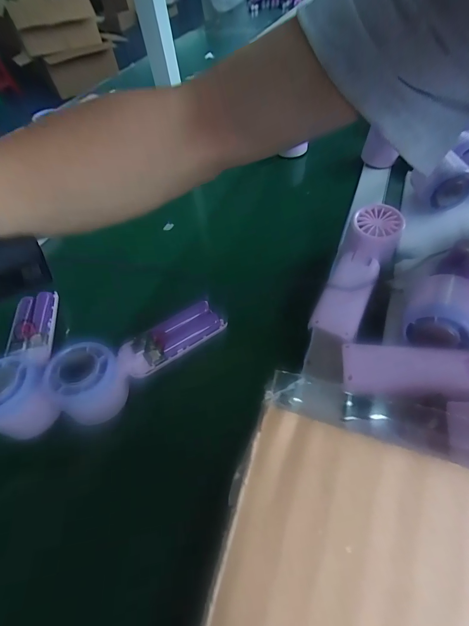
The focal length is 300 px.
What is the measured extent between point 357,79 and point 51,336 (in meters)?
0.337

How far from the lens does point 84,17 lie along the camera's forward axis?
5.504 feet

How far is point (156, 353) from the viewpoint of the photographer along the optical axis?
0.922 feet

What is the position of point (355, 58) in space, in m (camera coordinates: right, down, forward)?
(0.068, -0.143, 0.166)

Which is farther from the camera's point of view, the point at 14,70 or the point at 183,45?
the point at 14,70

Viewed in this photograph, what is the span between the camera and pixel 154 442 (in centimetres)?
37.3

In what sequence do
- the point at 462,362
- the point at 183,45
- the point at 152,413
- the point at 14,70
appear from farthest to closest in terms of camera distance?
1. the point at 14,70
2. the point at 183,45
3. the point at 152,413
4. the point at 462,362

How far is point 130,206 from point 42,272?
78mm

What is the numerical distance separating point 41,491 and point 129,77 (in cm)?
101.2

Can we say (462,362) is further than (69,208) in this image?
Yes

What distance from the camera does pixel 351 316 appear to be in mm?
276

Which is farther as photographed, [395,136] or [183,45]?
[183,45]

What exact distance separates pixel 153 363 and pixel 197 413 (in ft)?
0.484

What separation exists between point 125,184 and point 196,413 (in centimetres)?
29.0

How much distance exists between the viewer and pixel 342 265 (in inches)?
12.35

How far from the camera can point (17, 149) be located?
0.173 metres

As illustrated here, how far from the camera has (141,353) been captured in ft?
0.906

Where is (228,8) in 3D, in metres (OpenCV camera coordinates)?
(-0.026, -1.411, 1.374)

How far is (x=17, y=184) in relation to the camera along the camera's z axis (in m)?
0.179

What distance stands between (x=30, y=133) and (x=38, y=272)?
83 millimetres

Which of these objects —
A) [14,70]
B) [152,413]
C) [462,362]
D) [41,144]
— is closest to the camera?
[41,144]

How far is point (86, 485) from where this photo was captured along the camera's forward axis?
0.343 metres

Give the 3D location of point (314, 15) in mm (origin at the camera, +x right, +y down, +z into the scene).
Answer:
(46, -169, 168)
